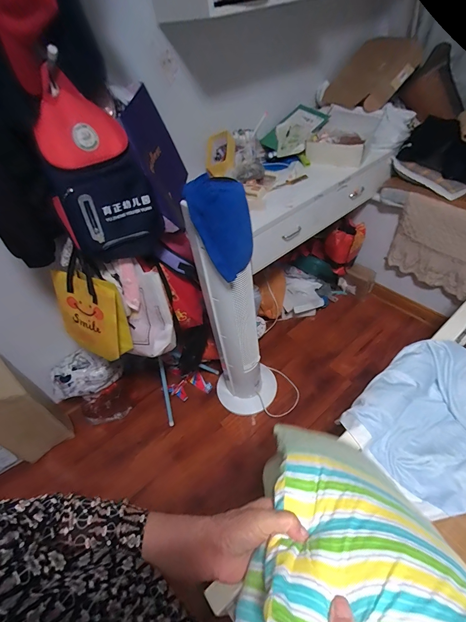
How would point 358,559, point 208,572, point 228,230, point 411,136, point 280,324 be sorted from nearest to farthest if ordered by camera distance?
point 358,559
point 208,572
point 228,230
point 411,136
point 280,324

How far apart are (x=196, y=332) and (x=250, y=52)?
1083 mm

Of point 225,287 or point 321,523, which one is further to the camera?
point 225,287

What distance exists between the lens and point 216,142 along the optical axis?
124.2 centimetres

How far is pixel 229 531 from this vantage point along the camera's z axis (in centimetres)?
33.3

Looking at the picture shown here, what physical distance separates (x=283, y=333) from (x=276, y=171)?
0.835 meters

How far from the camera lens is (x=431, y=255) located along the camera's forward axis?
138.2 centimetres

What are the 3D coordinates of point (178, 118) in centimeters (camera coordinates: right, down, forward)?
(-21.3, -75.2, 120.4)

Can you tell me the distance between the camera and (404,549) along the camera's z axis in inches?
11.39

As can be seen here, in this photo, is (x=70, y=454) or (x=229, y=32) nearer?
(x=229, y=32)

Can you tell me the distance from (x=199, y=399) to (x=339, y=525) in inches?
47.71

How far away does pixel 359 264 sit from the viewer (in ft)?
5.574

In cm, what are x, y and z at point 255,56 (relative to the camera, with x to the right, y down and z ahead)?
(8.4, -96.9, 117.0)

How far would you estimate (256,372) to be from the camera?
1.368 m

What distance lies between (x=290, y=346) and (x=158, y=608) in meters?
1.382

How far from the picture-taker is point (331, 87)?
4.627 ft

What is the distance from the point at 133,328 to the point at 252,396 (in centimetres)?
67.8

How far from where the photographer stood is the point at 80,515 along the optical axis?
34.4cm

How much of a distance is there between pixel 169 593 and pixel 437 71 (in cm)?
190.9

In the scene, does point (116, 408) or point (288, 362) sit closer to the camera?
point (116, 408)

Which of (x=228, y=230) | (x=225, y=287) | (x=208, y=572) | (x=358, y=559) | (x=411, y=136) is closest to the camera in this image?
(x=358, y=559)

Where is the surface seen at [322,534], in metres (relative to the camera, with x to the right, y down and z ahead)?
(0.091, 0.226, 0.312)

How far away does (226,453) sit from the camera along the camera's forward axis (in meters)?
1.329
